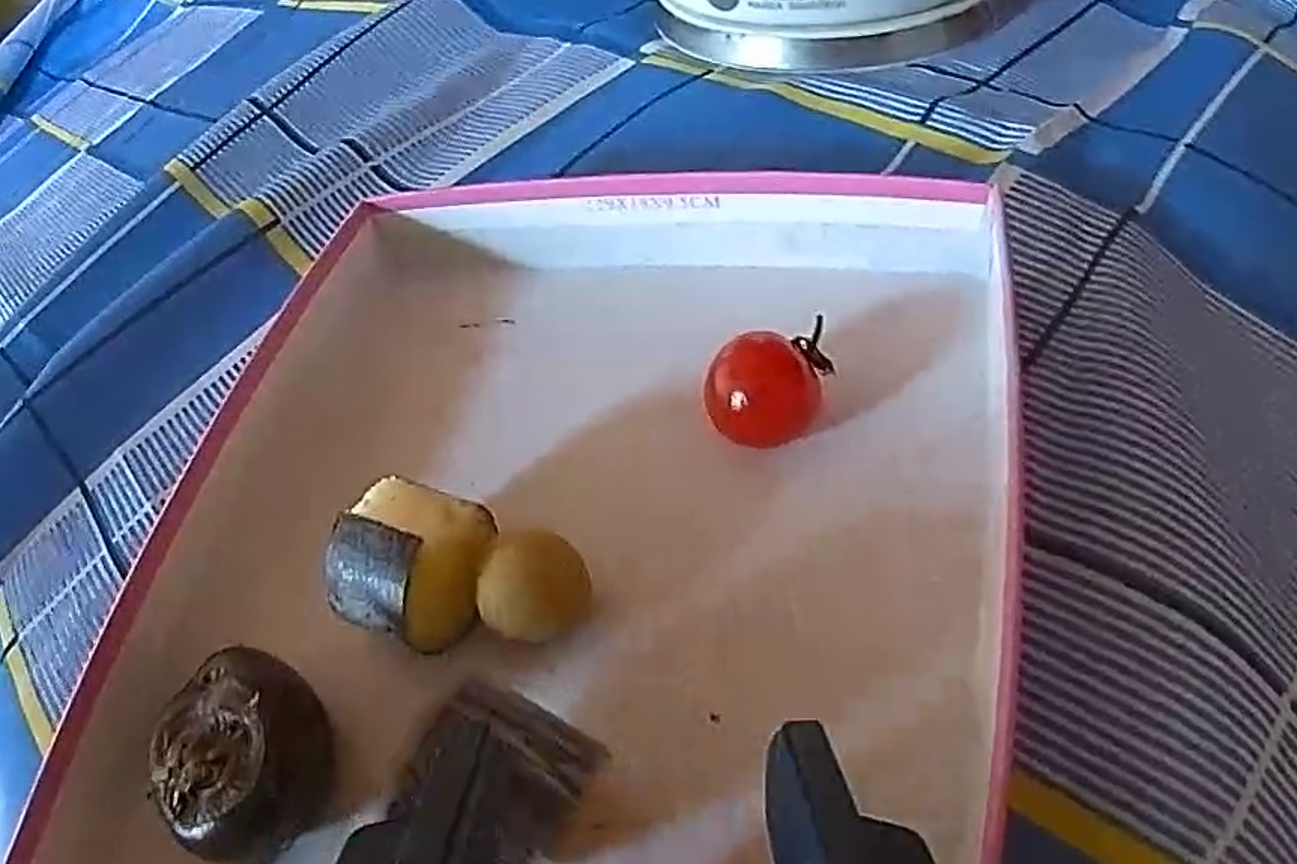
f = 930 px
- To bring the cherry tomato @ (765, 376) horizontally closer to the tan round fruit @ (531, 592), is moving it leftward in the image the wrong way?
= no
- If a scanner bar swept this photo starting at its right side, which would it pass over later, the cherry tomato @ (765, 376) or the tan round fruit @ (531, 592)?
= the tan round fruit
